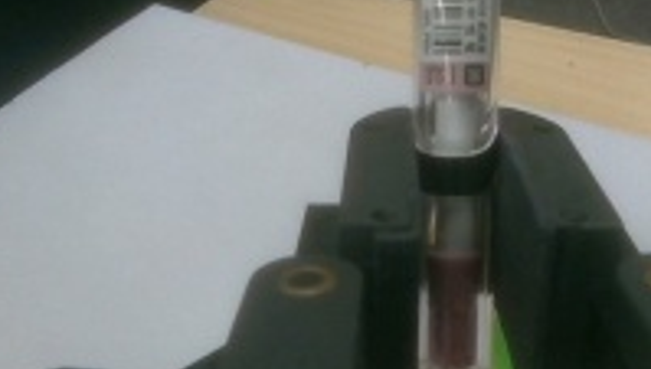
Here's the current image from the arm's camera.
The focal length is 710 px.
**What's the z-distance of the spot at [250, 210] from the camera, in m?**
approx. 0.339 meters

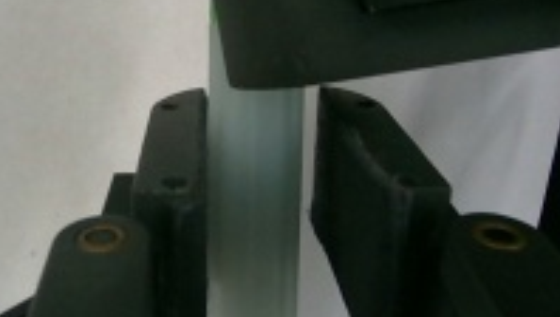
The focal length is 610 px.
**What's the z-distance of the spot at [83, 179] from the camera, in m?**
approx. 0.164 meters

